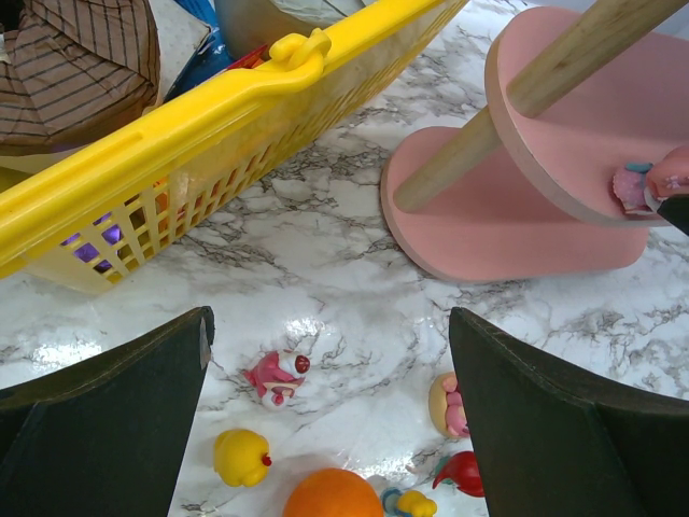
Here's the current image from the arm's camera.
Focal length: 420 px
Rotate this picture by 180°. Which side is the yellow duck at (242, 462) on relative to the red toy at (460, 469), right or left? right
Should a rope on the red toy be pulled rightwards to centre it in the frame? no
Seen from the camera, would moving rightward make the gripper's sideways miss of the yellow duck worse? yes
